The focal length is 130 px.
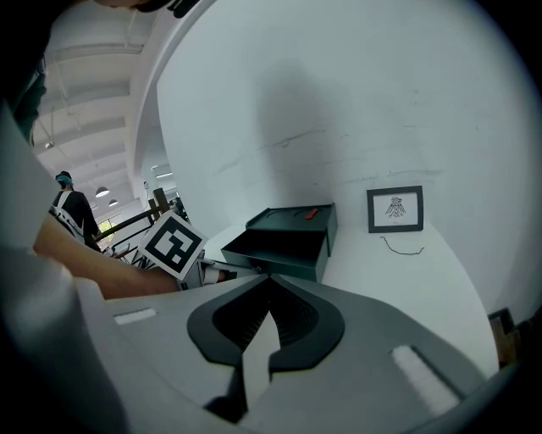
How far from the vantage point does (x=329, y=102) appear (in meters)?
0.251

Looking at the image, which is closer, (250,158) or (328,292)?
(328,292)

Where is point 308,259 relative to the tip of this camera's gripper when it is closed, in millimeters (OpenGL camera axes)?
(92, -54, -174)

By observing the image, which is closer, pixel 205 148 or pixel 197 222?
pixel 205 148

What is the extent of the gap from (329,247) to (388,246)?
140 millimetres

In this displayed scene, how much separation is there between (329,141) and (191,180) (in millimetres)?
769

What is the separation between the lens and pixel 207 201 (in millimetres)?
688

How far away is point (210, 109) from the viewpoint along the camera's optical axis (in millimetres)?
433

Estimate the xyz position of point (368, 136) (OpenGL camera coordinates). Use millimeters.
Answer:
(237, 187, -240)

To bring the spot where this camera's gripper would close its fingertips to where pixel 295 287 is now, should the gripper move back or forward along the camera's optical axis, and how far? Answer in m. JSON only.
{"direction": "back", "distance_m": 0.028}

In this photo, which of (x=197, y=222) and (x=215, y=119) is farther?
(x=197, y=222)

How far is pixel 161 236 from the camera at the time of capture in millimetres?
121

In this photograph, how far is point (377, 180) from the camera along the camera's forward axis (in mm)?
268

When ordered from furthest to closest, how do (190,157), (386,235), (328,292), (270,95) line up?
(190,157)
(270,95)
(386,235)
(328,292)

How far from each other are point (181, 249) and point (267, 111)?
0.427 meters

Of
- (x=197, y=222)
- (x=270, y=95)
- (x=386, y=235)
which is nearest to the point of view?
(x=386, y=235)

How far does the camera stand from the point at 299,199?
0.405 m

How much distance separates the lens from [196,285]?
0.135m

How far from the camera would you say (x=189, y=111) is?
49.8 cm

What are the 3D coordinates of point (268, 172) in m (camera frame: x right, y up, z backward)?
(-0.010, 0.139, -0.423)

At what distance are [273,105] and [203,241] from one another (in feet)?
1.348

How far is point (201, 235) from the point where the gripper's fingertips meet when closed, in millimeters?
98

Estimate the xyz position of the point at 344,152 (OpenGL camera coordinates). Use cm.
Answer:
(18.7, 15.9, -28.7)

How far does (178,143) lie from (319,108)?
0.839 m

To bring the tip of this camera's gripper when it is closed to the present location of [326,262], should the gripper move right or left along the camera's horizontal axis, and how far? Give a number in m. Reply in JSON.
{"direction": "right", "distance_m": 0.125}

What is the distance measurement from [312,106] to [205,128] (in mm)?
480

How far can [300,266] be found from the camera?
20.1 centimetres
